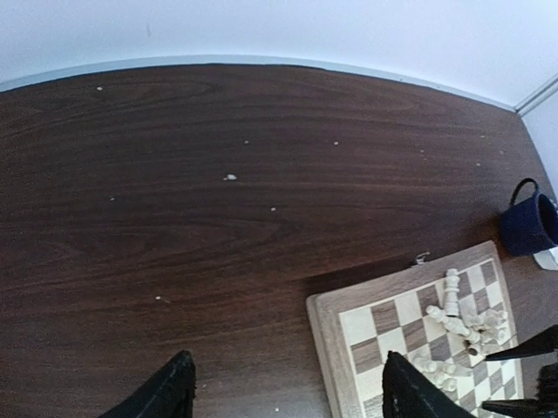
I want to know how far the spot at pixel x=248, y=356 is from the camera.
0.248 m

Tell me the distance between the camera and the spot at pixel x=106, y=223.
0.252 m

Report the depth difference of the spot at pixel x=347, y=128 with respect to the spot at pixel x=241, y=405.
0.135 m

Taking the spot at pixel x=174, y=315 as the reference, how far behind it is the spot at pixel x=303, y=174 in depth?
0.082 m

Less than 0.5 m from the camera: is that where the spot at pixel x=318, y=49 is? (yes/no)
yes

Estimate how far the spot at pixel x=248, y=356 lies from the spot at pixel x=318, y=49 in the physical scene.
0.420 m

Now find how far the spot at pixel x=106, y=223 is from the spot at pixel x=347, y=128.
0.306 m

